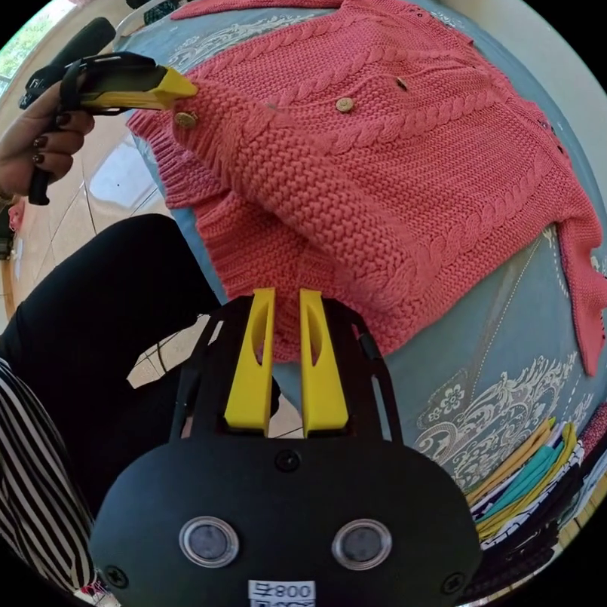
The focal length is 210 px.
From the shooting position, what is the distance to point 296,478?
0.042m

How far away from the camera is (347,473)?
0.043 m

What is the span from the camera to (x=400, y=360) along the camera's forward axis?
0.220 metres

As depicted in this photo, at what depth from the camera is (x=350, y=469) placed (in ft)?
0.145

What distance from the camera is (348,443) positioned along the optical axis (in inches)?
1.95

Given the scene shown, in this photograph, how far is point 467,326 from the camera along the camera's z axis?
0.215m
